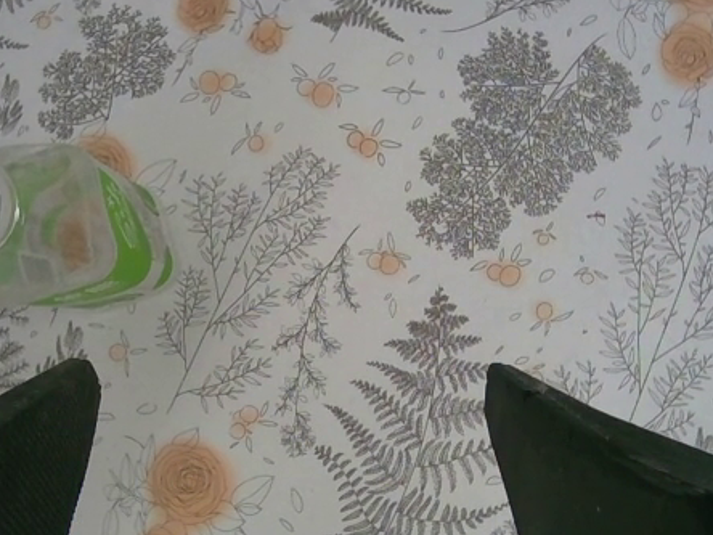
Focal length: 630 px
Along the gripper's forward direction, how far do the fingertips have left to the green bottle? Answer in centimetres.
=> 7.1cm
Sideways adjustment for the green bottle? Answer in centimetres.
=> left 8.3cm
